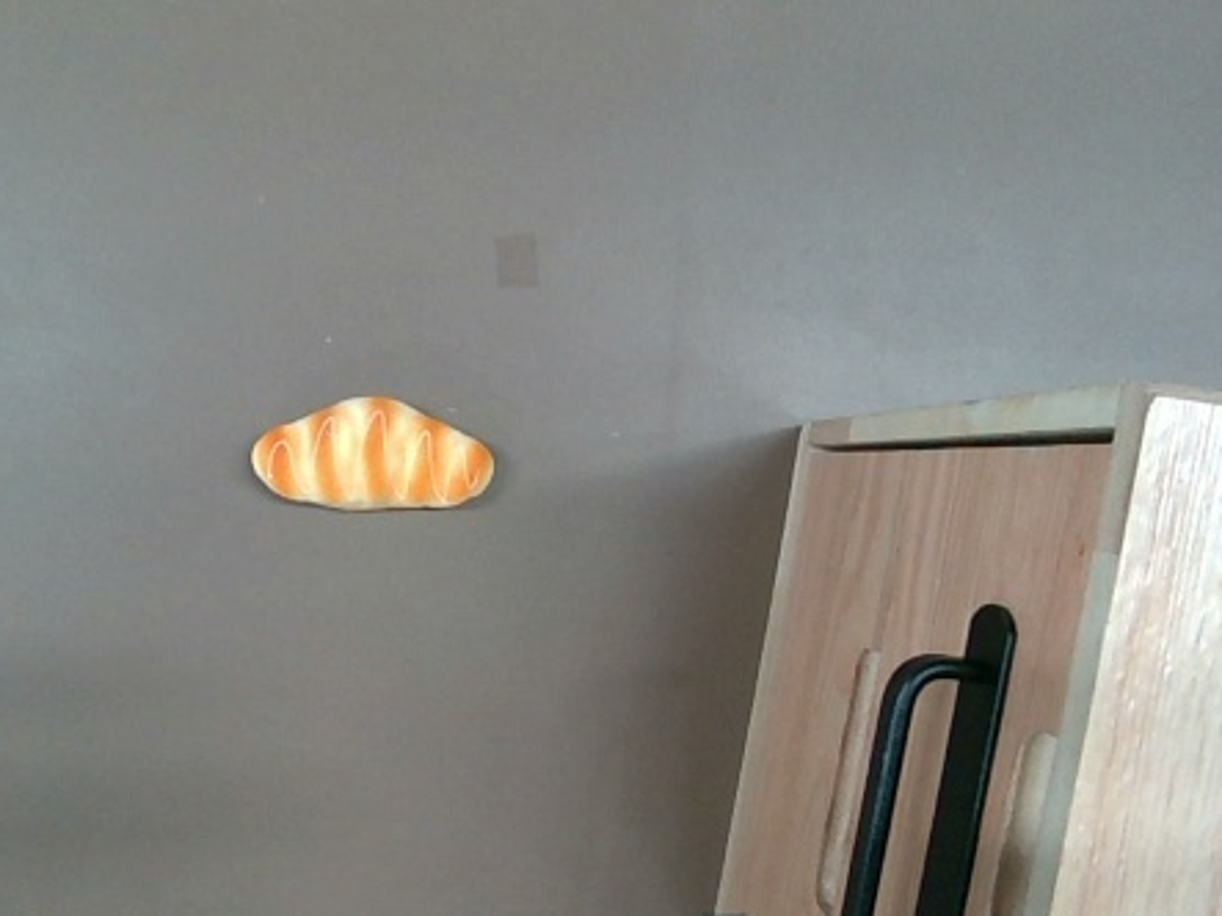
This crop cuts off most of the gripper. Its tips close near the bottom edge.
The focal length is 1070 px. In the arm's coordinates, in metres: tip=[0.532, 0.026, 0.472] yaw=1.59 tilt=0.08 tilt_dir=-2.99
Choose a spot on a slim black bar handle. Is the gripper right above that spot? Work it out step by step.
Slim black bar handle: at (955, 820)
Going straight down, the gripper lands at: (442, 566)
Gap right in the image ≈ 0.186 m
Gap up in the image ≈ -0.065 m
Image right, in the arm's axes = (cos(yaw), sin(yaw)) = (cos(1.59), sin(1.59)) = (-0.019, 1.000)
Image up, in the arm's axes = (-sin(yaw), cos(yaw)) = (-1.000, -0.019)
Move = gap right · image right + gap up · image up = 0.186 · (-0.019, 1.000) + (-0.065) · (-1.000, -0.019) = (0.061, 0.187) m
Goal = tip + move = (0.532, 0.026) + (0.061, 0.187) = (0.593, 0.213) m
Distance to move = √(0.061² + 0.187²) = 0.197 m
Lined up (within 0.02 m)? 0.197 ≥ 0.02, so no
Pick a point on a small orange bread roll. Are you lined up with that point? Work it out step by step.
Small orange bread roll: at (373, 459)
Going straight down, the gripper lands at: (442, 566)
Gap right in the image ≈ -0.036 m
Gap up in the image ≈ 0.064 m
Image right, in the arm's axes = (cos(yaw), sin(yaw)) = (cos(1.59), sin(1.59)) = (-0.019, 1.000)
Image up, in the arm's axes = (-sin(yaw), cos(yaw)) = (-1.000, -0.019)
Move = gap right · image right + gap up · image up = -0.036 · (-0.019, 1.000) + 0.064 · (-1.000, -0.019) = (-0.063, -0.037) m
Goal = tip + move = (0.532, 0.026) + (-0.063, -0.037) = (0.469, -0.011) m
Distance to move = √((-0.063)² + (-0.037)²) = 0.073 m
Lined up (within 0.02 m)? 0.073 ≥ 0.02, so no
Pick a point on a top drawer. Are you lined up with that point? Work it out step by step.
Top drawer: at (1057, 669)
Going straight down, the gripper lands at: (442, 566)
Gap right in the image ≈ 0.199 m
Gap up in the image ≈ -0.003 m
Image right, in the arm's axes = (cos(yaw), sin(yaw)) = (cos(1.59), sin(1.59)) = (-0.019, 1.000)
Image up, in the arm's axes = (-sin(yaw), cos(yaw)) = (-1.000, -0.019)
Move = gap right · image right + gap up · image up = 0.199 · (-0.019, 1.000) + (-0.003) · (-1.000, -0.019) = (-0.001, 0.199) m
Goal = tip + move = (0.532, 0.026) + (-0.001, 0.199) = (0.531, 0.225) m
Distance to move = √((-0.001)² + 0.199²) = 0.199 m
Lined up (within 0.02 m)? 0.199 ≥ 0.02, so no
